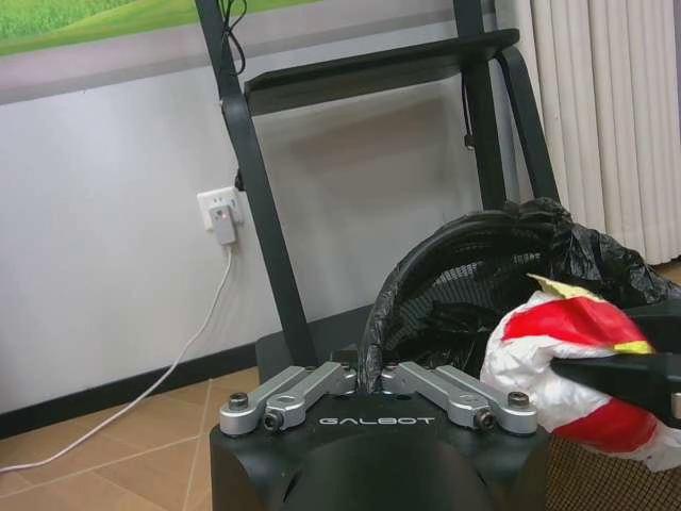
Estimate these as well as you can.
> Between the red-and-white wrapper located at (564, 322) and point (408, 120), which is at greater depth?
Of the red-and-white wrapper located at (564, 322) and point (408, 120), the one farther from the camera is point (408, 120).
